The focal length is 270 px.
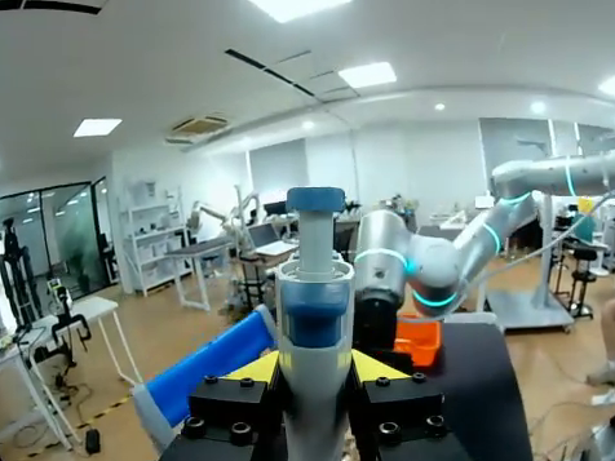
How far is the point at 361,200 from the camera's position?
217.78 inches

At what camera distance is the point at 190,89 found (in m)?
2.616

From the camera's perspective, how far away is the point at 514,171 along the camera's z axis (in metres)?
0.552

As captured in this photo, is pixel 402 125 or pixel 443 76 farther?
pixel 402 125

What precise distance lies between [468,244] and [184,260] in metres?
5.153

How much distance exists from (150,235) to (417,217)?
4.929m

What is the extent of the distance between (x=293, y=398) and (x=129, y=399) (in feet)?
7.260

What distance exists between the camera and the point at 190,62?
2032mm

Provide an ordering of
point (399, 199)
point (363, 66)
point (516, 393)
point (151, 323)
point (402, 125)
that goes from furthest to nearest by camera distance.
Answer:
point (402, 125)
point (399, 199)
point (151, 323)
point (363, 66)
point (516, 393)

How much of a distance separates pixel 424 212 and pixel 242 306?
379.3 centimetres

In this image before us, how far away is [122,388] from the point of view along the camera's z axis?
154.7cm

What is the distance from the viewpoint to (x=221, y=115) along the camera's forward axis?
3794 millimetres

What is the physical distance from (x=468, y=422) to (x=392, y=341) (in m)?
0.291

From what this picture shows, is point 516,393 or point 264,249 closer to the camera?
point 516,393

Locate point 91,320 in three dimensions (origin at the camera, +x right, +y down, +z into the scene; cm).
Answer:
(-133.1, 51.9, 122.4)

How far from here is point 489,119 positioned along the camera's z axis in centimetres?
419.0

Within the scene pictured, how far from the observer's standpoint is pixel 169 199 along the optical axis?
475.5cm

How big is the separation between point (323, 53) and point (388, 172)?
10.745 ft

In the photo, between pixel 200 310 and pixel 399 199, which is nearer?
pixel 200 310

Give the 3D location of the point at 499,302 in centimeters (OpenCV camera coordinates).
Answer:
(183.0, 65.7, 208.7)

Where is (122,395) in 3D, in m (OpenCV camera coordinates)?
(-1.435, 1.223, 1.451)

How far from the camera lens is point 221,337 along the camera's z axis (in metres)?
0.392

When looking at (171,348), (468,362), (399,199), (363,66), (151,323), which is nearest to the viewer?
(468,362)
